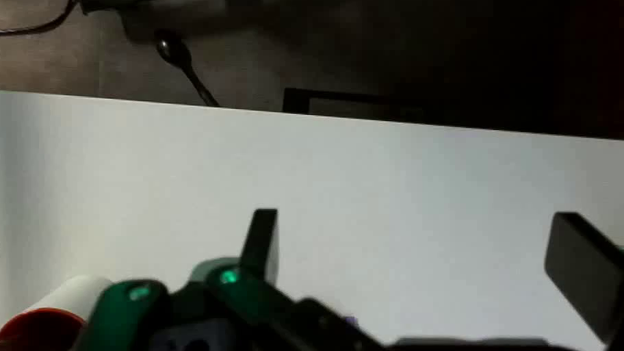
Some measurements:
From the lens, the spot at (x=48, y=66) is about fifty-five inches away.
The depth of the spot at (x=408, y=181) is twenty-two inches.
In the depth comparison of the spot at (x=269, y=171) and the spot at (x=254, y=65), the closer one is the spot at (x=269, y=171).
